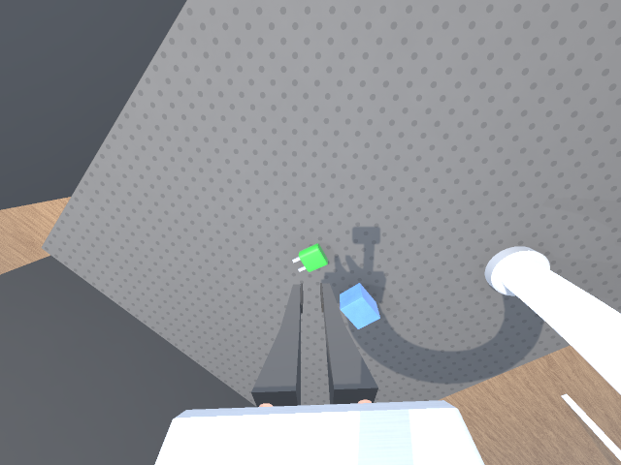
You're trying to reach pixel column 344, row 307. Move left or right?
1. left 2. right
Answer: 2.
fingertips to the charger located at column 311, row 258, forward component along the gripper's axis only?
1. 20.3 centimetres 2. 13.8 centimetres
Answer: 1.
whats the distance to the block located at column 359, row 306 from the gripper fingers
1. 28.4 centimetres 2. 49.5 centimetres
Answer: 1.
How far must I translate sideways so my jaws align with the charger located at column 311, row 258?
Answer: 0.6 centimetres to the right
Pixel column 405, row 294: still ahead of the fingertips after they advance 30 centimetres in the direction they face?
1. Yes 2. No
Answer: 2.
